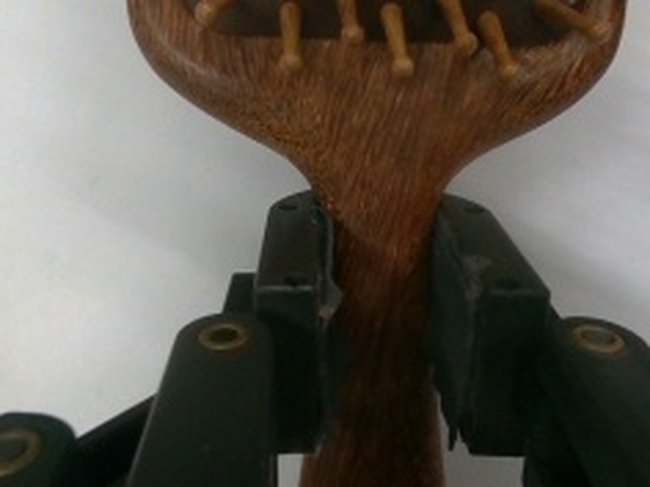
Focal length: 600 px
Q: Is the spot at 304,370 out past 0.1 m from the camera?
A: Nope
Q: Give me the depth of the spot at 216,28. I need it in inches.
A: Maybe 3.0 in.
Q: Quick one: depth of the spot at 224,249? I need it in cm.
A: 13.8 cm, roughly.
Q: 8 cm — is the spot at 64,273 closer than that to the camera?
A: Nope
